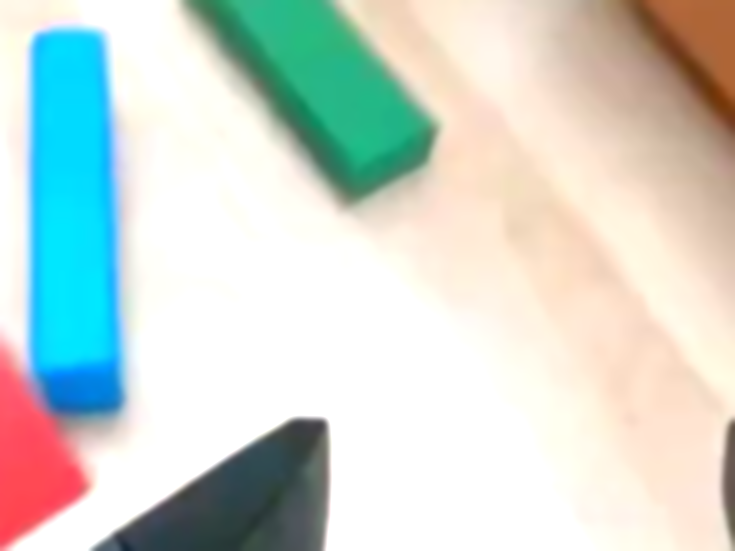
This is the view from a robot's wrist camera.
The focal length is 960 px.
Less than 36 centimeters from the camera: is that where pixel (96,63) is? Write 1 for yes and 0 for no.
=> 1
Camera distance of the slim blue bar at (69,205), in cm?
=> 18.5 centimeters.
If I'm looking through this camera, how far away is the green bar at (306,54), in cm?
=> 22.1 centimeters.
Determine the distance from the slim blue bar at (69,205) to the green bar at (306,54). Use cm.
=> 6.6 centimeters.
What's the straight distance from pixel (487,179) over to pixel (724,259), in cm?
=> 6.0 centimeters.
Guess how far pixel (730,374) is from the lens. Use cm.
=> 21.2 centimeters.
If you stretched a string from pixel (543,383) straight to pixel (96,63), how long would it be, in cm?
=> 11.5 centimeters.
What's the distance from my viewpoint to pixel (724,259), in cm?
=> 22.6 centimeters.
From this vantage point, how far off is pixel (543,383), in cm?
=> 20.6 centimeters.
